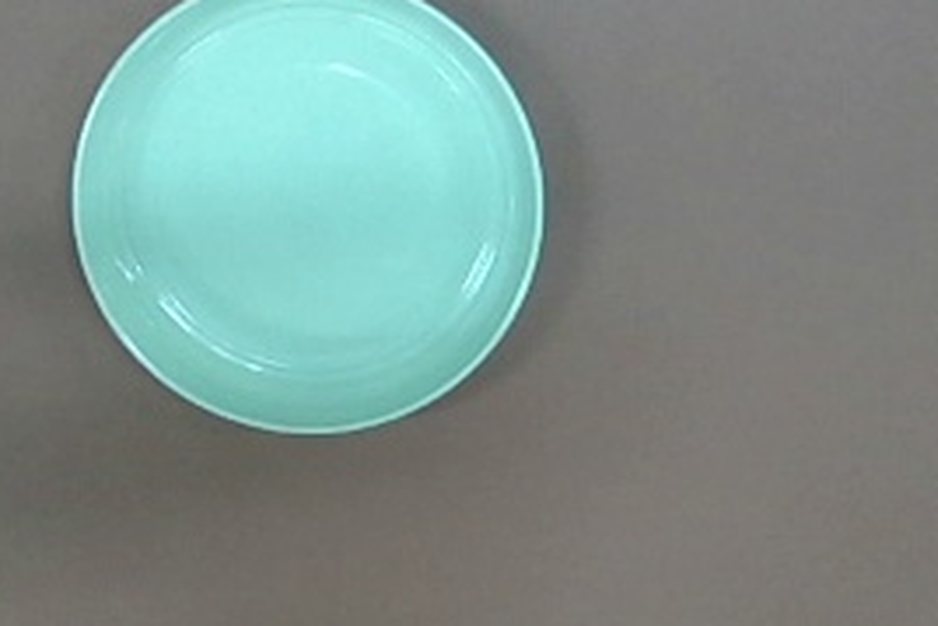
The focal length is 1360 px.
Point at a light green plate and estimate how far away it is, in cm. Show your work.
Position in the image: (306, 194)
Edge pixels: (75, 202), (540, 202)
Size in the image = 540 - 75 = 465 px
True size: about 19.7 cm
Distance = focal length * true size / size in the image = 1360 * 19.7 / 465 = 57.6 cm
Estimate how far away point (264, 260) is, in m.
0.597
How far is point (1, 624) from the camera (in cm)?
63.1
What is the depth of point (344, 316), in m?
0.599
